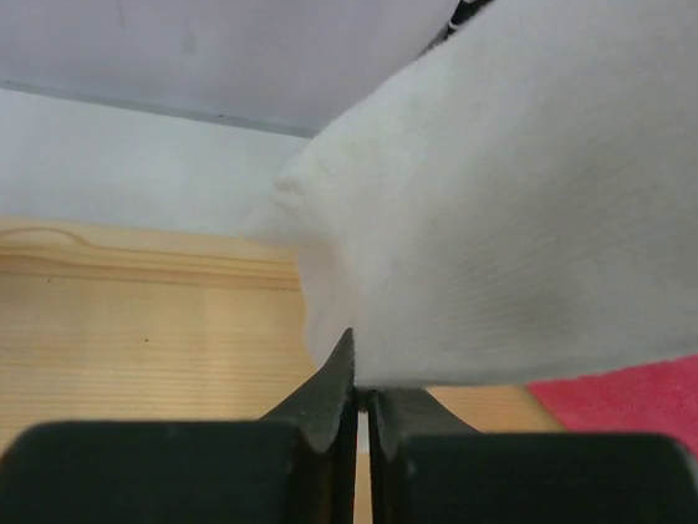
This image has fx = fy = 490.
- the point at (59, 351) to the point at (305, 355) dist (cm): 16.1
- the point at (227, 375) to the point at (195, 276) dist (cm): 7.3
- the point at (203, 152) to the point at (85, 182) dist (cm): 9.6
